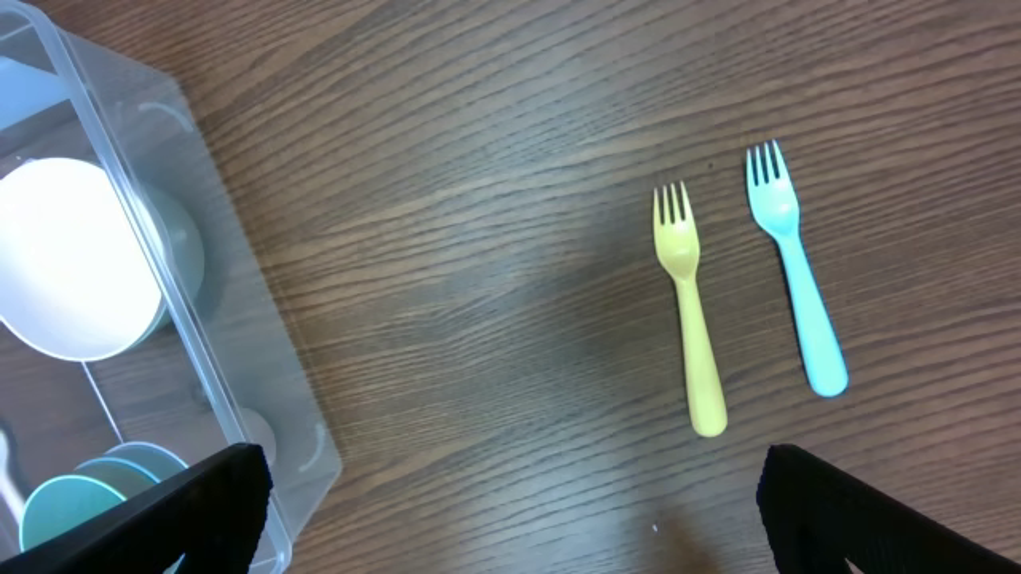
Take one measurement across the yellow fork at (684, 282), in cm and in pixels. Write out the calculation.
True span ≈ 15.8 cm
Endpoints: (665, 187), (715, 435)
Span in the image = √((715 − 665)² + (435 − 187)²) = 253 px
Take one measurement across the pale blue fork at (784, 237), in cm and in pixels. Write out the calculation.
True span ≈ 15.7 cm
Endpoints: (755, 147), (837, 395)
Span in the image = √((837 − 755)² + (395 − 147)²) = 261 px
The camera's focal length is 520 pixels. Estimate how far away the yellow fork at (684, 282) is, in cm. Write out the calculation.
Distance from the camera = focal length × true span ÷ span in the image = 520 × 15.8 ÷ 253 = 32.5 cm
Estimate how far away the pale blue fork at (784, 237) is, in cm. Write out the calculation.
Distance from the camera = focal length × true span ÷ span in the image = 520 × 15.7 ÷ 261 = 31.3 cm
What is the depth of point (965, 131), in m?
0.288
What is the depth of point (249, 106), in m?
0.335
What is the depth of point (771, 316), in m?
0.316
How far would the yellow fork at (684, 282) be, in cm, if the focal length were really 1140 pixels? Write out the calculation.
Distance from the camera = focal length × true span ÷ span in the image = 1140 × 15.8 ÷ 253 = 71.2 cm
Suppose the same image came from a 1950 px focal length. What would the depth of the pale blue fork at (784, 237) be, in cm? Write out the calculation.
Distance from the camera = focal length × true span ÷ span in the image = 1950 × 15.7 ÷ 261 = 117.3 cm
